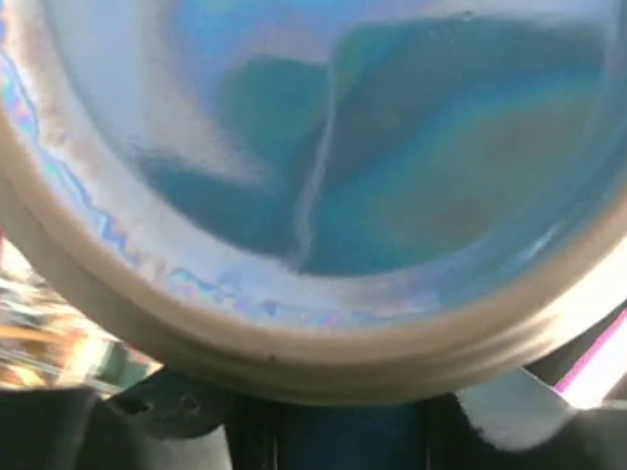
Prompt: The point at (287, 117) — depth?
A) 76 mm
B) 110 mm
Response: A)

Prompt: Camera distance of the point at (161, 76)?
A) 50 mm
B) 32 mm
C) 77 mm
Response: C)

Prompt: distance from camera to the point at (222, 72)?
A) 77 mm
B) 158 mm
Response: A)

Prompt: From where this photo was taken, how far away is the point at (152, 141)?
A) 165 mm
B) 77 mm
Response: B)

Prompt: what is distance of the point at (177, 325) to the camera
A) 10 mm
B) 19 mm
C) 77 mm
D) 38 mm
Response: C)

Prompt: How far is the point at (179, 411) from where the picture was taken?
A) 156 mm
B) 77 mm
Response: B)

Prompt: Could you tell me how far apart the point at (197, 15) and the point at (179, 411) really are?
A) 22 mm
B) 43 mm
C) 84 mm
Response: B)

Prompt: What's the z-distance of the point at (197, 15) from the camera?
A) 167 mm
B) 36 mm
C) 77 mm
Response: C)

